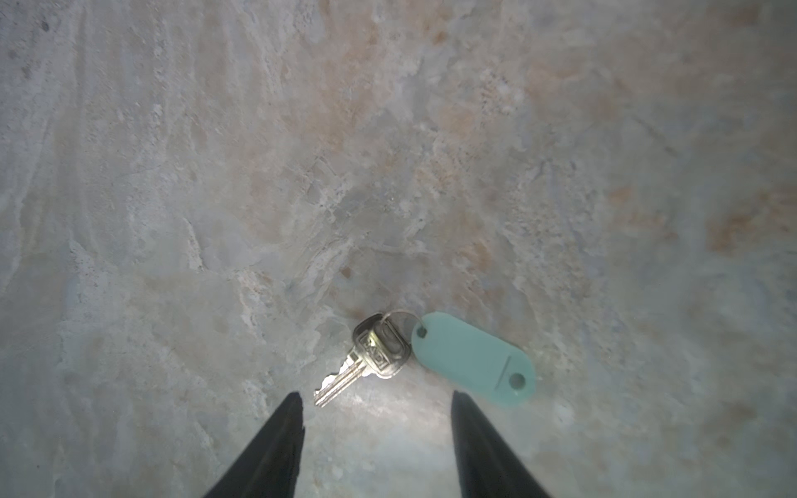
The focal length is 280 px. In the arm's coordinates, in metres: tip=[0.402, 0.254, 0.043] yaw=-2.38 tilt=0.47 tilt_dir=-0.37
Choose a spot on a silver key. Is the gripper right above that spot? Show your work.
Silver key: at (362, 360)
Spot straight below the gripper: (396, 368)
Error right in the image ≈ -0.016 m
Error up in the image ≈ 0.002 m
Image right, in the arm's axes = (cos(yaw), sin(yaw)) = (cos(-2.38), sin(-2.38)) = (-0.724, -0.690)
Image up, in the arm's axes = (-sin(yaw), cos(yaw)) = (0.690, -0.724)
Move = error right × image right + error up × image up = -0.016 × (-0.724, -0.690) + 0.002 × (0.690, -0.724) = (0.013, 0.010) m
Target = tip + move = (0.402, 0.254) + (0.013, 0.010) = (0.415, 0.264) m
Distance to move = √(0.013² + 0.010²) = 0.016 m
Lined up (within 0.02 m)? 0.016 < 0.02, so yes
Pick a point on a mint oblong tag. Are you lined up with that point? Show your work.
Mint oblong tag: at (474, 360)
Spot straight below the gripper: (396, 368)
Error right in the image ≈ 0.032 m
Error up in the image ≈ 0.006 m
Image right, in the arm's axes = (cos(yaw), sin(yaw)) = (cos(-2.38), sin(-2.38)) = (-0.724, -0.690)
Image up, in the arm's axes = (-sin(yaw), cos(yaw)) = (0.690, -0.724)
Move = error right × image right + error up × image up = 0.032 × (-0.724, -0.690) + 0.006 × (0.690, -0.724) = (-0.019, -0.026) m
Target = tip + move = (0.402, 0.254) + (-0.019, -0.026) = (0.383, 0.228) m
Distance to move = √((-0.019)² + (-0.026)²) = 0.032 m
Lined up (within 0.02 m)? 0.032 ≥ 0.02, so no
